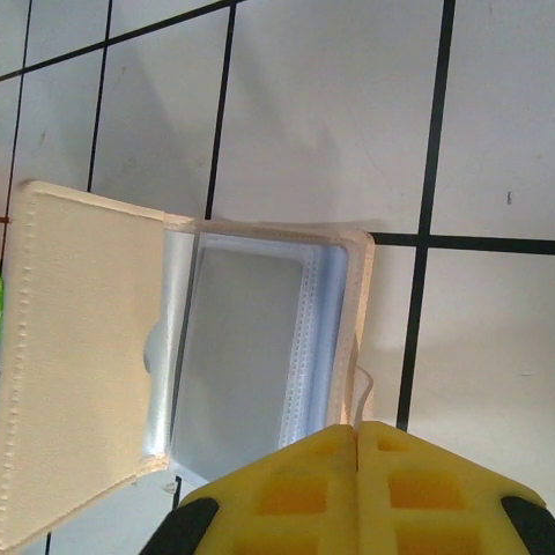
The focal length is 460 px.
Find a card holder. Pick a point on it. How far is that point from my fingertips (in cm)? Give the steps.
Where the fingertips would meet: at (355, 450), depth ≈ 9.3 cm
Card holder: at (187, 346), depth ≈ 18.5 cm
Ahead = object depth - fingertip depth = 18.5 - 9.3 = 9.2 cm
Right of the fingertips ≈ -6.6 cm
Down from the fingertips ≈ -0.8 cm
Straight-line distance = √(ahead² + right² + down²) = √(9.2² + (-6.6)² + (-0.8)²) = 11.4 cm
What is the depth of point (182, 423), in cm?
18.4
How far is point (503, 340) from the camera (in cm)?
12.6
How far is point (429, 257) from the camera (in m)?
0.140
